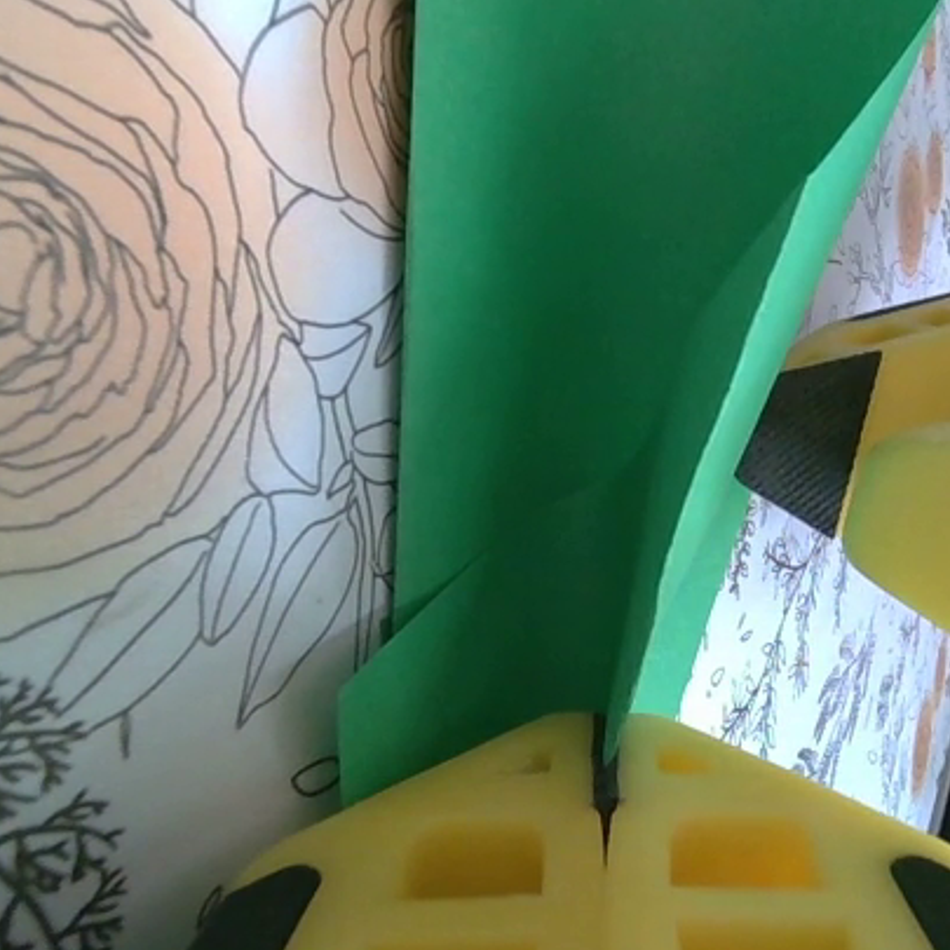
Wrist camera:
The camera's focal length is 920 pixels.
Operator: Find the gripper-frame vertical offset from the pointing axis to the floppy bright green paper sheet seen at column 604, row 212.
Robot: up 5.1 cm
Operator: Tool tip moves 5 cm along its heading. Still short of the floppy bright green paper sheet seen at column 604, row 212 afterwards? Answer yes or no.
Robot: no
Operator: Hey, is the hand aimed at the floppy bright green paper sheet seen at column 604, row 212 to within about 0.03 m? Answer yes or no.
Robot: no
